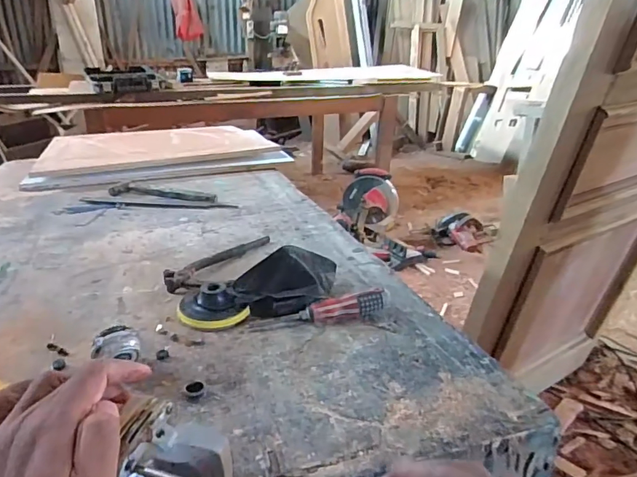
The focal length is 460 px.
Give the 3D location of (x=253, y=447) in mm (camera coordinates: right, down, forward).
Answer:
(-55, 173, 376)

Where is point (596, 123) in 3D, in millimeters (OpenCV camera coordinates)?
(489, -204, 850)

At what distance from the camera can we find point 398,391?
448 millimetres

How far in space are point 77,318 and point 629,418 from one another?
5.204 ft

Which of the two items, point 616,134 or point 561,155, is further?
point 616,134

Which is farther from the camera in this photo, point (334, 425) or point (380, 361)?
point (380, 361)

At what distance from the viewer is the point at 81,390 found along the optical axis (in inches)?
11.60

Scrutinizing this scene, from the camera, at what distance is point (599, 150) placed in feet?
3.488

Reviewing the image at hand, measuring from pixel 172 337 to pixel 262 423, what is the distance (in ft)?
0.565

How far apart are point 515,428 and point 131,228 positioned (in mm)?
706

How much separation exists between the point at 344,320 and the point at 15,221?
755 millimetres

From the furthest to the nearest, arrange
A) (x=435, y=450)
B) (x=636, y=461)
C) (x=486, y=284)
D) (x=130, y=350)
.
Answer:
(x=636, y=461), (x=486, y=284), (x=130, y=350), (x=435, y=450)

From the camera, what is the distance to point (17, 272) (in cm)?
66.7

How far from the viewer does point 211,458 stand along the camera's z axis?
0.304 metres

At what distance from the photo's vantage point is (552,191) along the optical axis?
87.1 cm

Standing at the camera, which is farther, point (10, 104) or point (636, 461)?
point (10, 104)

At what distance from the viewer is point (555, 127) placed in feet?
2.630

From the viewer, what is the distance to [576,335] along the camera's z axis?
154.8 centimetres

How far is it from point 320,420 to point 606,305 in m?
1.444

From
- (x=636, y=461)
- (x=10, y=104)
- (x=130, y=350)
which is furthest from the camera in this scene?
(x=10, y=104)

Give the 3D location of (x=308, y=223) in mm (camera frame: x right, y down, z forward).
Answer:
(-21, -29, 883)

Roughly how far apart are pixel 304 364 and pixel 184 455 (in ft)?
0.644

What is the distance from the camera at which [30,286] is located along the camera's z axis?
0.626 meters
